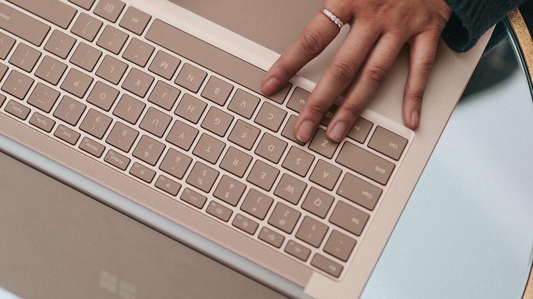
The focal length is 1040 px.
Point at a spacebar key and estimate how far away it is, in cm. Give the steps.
Location: (211, 57)
Opposite edges: (149, 28), (284, 95)
Apparent size = sqrt((284 - 149)^2 + (95 - 28)^2) = 151 px
Actual size ≈ 9.5 cm
Distance = focal length * actual size / apparent size = 1040 * 9.5 / 151 = 65.4 cm
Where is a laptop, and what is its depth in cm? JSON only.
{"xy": [184, 88], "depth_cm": 65.0}
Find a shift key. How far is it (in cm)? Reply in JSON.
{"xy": [40, 3], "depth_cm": 66.4}
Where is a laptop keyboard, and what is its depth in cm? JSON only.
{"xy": [178, 114], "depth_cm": 64.6}
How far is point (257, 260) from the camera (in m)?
0.626
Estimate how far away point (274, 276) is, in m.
0.635
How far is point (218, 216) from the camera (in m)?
0.631
